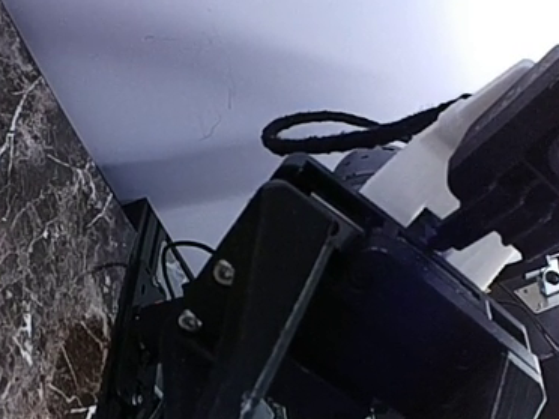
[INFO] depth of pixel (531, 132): 10.7 centimeters
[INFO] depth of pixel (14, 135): 43.2 centimeters
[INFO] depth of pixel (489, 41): 60.3 centimeters
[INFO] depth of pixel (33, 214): 43.0 centimeters
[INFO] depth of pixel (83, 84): 60.0 centimeters
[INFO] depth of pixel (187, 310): 14.6 centimeters
